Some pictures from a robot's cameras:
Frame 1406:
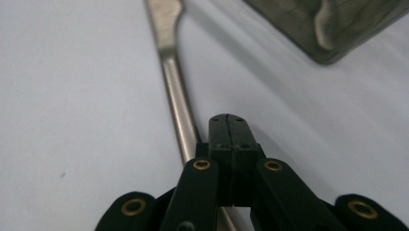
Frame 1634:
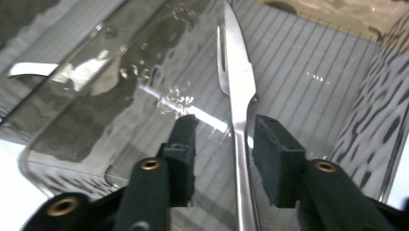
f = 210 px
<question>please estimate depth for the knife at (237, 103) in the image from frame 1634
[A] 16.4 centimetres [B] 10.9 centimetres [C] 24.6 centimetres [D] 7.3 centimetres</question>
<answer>A</answer>
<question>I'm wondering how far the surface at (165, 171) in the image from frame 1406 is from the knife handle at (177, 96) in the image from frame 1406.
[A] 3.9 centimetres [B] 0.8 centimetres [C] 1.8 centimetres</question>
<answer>A</answer>
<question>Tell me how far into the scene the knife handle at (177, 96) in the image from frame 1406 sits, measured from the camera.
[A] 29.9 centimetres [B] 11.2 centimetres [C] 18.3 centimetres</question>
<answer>B</answer>
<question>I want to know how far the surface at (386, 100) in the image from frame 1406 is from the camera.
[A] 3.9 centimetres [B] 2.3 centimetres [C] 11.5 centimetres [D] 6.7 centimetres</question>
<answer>C</answer>
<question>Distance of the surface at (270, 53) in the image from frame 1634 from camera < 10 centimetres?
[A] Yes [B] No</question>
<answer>B</answer>
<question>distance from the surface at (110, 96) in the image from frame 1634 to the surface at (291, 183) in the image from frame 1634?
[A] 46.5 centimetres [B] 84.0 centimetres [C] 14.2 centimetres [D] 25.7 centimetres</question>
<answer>C</answer>
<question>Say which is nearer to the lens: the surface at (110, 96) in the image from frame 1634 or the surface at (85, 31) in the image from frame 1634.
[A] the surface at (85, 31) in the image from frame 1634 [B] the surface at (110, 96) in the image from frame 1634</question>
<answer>B</answer>
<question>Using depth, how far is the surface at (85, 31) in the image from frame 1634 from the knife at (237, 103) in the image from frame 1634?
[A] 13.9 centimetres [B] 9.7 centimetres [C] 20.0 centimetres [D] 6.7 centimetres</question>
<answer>C</answer>
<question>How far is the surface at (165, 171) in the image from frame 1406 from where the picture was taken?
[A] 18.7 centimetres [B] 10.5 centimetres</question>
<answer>B</answer>
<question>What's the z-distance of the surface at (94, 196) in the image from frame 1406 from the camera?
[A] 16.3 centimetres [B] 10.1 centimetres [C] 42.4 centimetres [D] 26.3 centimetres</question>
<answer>B</answer>
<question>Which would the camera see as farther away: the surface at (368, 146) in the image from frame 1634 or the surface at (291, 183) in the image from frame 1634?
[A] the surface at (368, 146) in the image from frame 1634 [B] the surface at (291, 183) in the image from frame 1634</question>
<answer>A</answer>
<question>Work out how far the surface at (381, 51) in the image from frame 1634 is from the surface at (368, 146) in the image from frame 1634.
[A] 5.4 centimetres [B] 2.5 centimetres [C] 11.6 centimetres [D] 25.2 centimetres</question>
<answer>C</answer>
